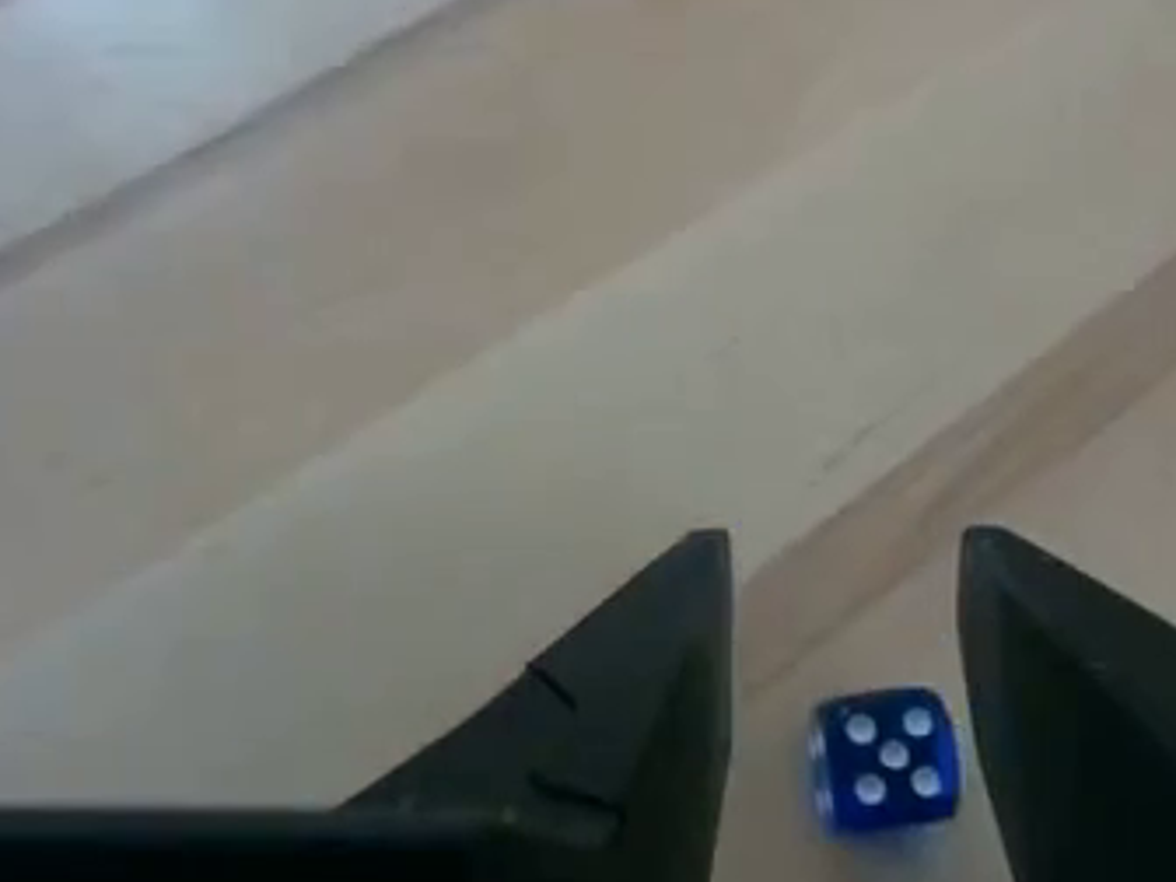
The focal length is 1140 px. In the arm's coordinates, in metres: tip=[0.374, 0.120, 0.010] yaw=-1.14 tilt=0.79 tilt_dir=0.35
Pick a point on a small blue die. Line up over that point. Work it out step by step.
Small blue die: pixel (883, 761)
Spot straight below the gripper: (817, 631)
Gap right in the picture ≈ 0.005 m
Gap up in the picture ≈ -0.016 m
Picture right, in the arm's axes = (cos(yaw), sin(yaw)) = (cos(-1.14), sin(-1.14)) = (0.418, -0.909)
Picture up, in the arm's axes = (-sin(yaw), cos(yaw)) = (0.909, 0.418)
Move = gap right · picture right + gap up · picture up = 0.005 · (0.418, -0.909) + (-0.016) · (0.909, 0.418) = (-0.012, -0.011) m
Target = tip + move = (0.374, 0.120) + (-0.012, -0.011) = (0.362, 0.109) m
Distance to move = √((-0.012)² + (-0.011)²) = 0.016 m
Lined up to begin with (within 0.02 m)? 0.016 < 0.02, so yes
